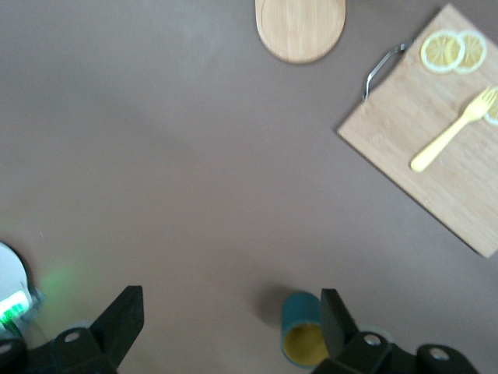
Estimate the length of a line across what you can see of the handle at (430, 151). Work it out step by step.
Actual size ≈ 10.9 cm
Opposite edges: (412, 170), (464, 118)
Apparent size = √((464 − 412)² + (170 − 118)²) = 74 px
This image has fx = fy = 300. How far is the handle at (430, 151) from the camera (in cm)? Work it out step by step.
Distance from the camera = focal length × actual size ÷ apparent size = 300 × 10.9 ÷ 74 = 44.2 cm
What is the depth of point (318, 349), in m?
0.501
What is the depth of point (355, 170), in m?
0.506
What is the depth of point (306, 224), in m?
0.529
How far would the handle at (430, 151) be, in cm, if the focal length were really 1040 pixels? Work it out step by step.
Distance from the camera = focal length × actual size ÷ apparent size = 1040 × 10.9 ÷ 74 = 153.2 cm
